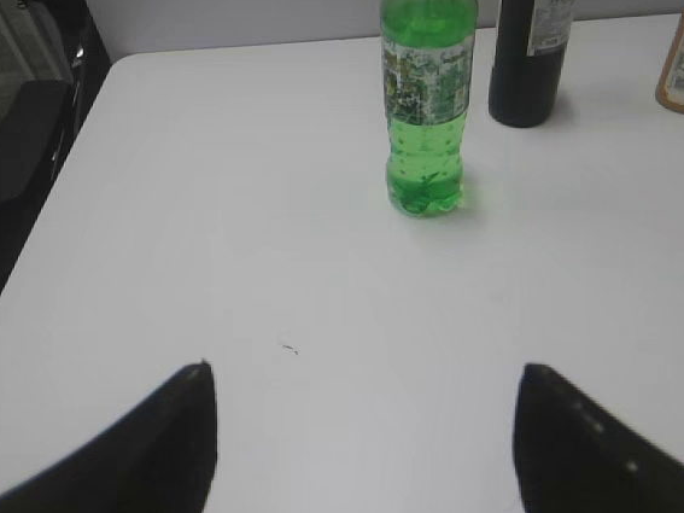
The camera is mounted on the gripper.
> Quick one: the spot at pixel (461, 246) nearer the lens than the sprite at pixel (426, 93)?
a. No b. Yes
a.
